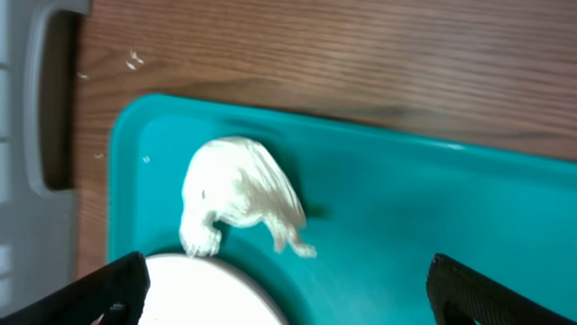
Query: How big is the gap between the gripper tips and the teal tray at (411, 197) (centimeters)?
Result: About 12.0 centimetres.
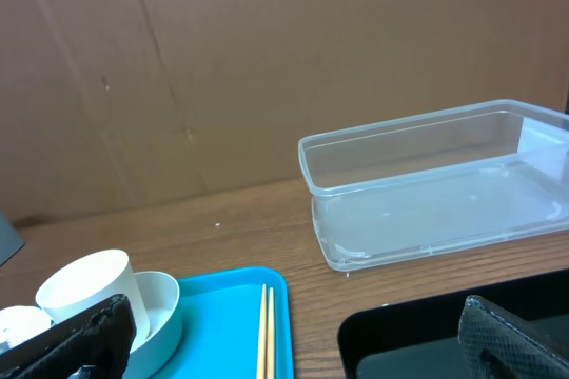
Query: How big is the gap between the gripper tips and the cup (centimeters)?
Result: About 27.3 centimetres.
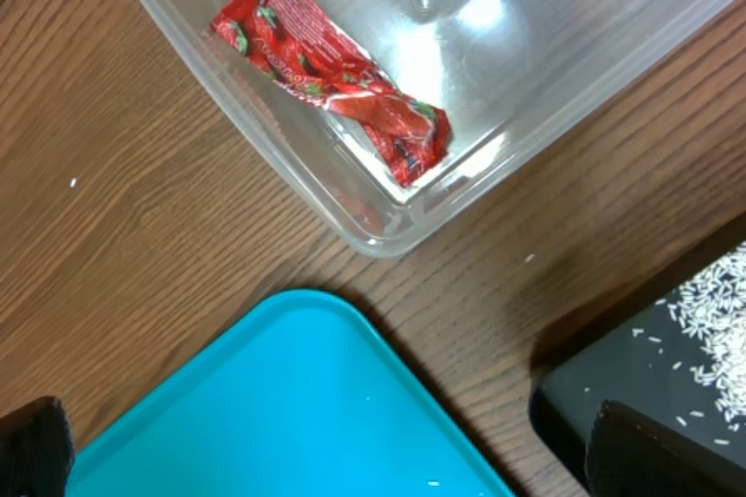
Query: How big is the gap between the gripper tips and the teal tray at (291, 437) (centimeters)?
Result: About 27.9 centimetres.
